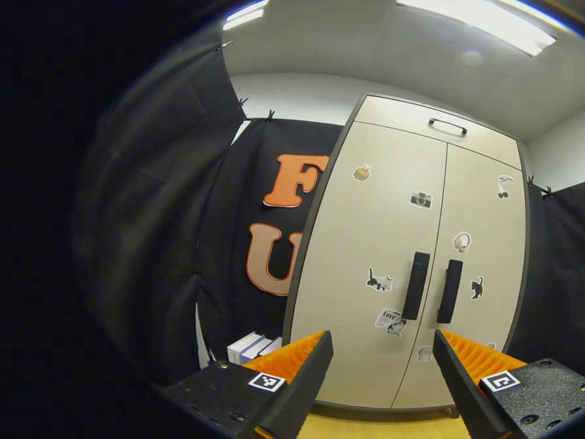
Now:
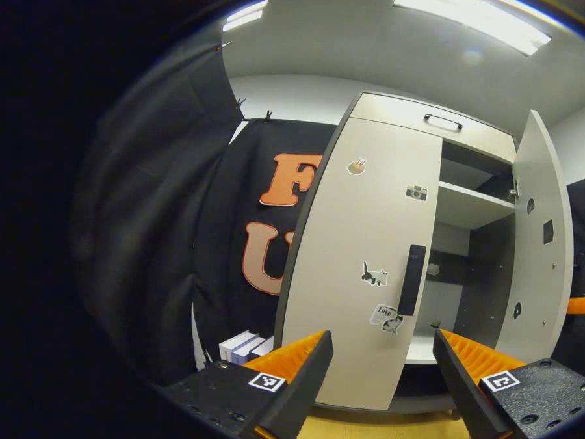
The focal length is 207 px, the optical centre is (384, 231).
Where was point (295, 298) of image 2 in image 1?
[302, 302]
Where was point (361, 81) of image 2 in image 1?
[362, 80]
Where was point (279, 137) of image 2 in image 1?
[282, 137]
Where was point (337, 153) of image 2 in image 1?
[342, 157]
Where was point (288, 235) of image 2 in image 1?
[293, 236]
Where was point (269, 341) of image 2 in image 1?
[276, 343]
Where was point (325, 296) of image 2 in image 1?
[331, 301]
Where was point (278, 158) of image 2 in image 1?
[281, 158]
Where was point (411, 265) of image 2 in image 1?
[416, 272]
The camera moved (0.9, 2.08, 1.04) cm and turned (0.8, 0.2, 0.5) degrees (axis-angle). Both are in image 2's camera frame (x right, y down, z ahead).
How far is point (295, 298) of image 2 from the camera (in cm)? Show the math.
Same point in image 1: (302, 302)
Lens distortion: too large to triangulate
Estimated depth: about 36.0 cm
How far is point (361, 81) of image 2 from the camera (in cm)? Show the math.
Same point in image 1: (362, 80)
Lens distortion: too large to triangulate
Estimated depth: about 173.4 cm
